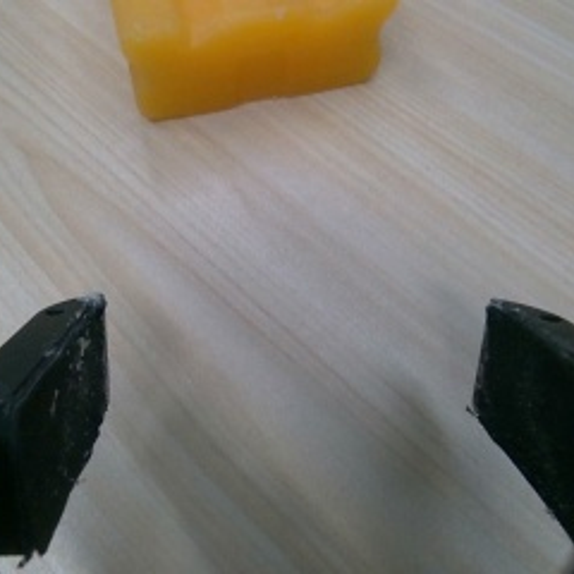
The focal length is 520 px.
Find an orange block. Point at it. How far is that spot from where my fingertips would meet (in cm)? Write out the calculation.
Where the fingertips would meet: pixel (281, 326), depth ≈ 11.2 cm
Orange block: pixel (249, 44), depth ≈ 13.1 cm
Ahead = object depth - fingertip depth = 13.1 - 11.2 = 1.9 cm
Right of the fingertips ≈ -0.6 cm
Down from the fingertips ≈ -7.0 cm
Straight-line distance = √(ahead² + right² + down²) = √(1.9² + (-0.6)² + (-7.0)²) = 7.3 cm
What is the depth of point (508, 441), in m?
0.088
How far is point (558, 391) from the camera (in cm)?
7.6
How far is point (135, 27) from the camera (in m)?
0.125
